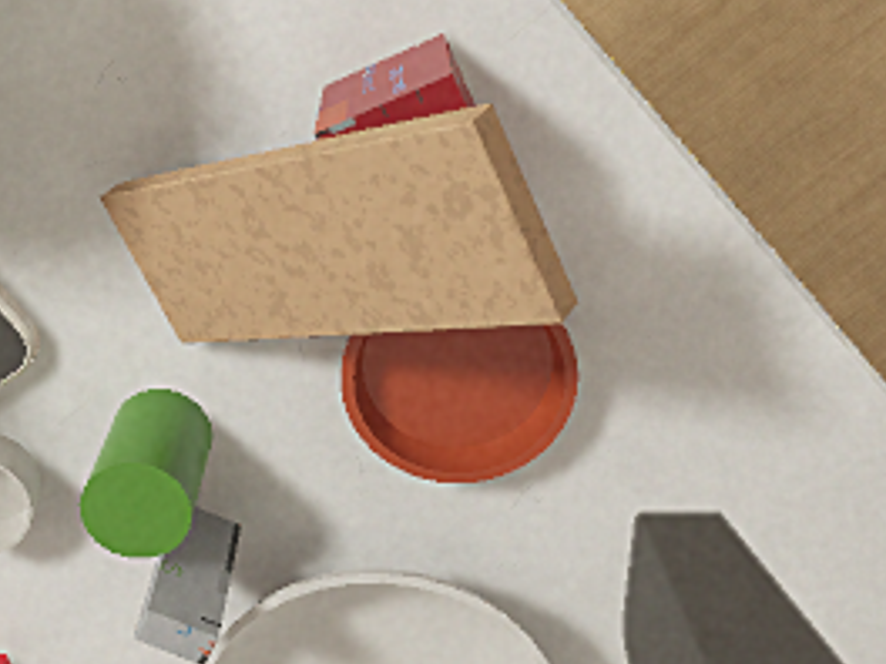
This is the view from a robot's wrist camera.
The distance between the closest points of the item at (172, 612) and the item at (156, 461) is 0.3 inches.
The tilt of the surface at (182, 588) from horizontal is 90 degrees.
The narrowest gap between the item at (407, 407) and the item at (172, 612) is 2.0 inches.
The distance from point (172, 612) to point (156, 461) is 1.6 inches.
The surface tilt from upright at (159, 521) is 90 degrees.
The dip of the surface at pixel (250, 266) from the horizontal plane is 36 degrees.
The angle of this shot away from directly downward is 26 degrees.
